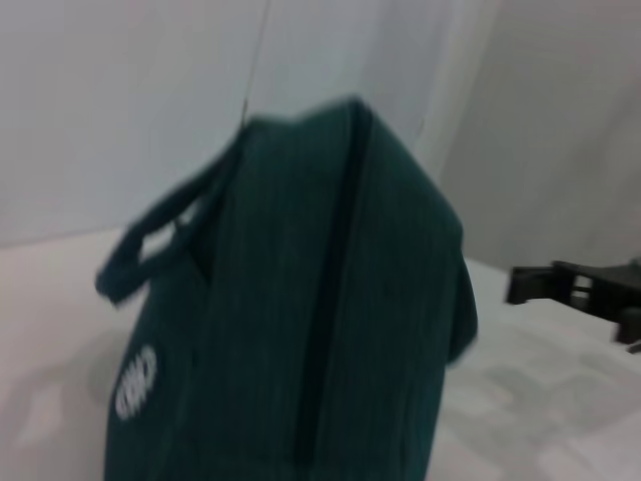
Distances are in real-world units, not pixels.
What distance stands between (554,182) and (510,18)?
39.2cm

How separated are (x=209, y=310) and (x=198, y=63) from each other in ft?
1.406

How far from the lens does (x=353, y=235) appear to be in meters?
0.269

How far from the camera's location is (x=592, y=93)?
1387 millimetres

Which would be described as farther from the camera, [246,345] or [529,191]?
[529,191]

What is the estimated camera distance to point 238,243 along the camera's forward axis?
0.844 ft

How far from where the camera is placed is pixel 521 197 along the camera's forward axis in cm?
148.1

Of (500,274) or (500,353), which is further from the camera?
(500,274)

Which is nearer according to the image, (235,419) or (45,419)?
(235,419)

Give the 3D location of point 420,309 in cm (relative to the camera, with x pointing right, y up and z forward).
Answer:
(4.9, -3.0, 28.1)

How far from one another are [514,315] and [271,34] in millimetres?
424

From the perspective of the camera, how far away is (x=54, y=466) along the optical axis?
29.4cm

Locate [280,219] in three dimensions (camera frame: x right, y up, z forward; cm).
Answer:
(-1.4, 1.0, 26.1)

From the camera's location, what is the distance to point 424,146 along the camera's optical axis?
1.350 metres

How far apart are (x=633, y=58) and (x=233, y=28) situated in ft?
3.490

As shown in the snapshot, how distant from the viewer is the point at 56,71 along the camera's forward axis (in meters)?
0.484

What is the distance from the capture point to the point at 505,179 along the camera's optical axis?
148.6cm
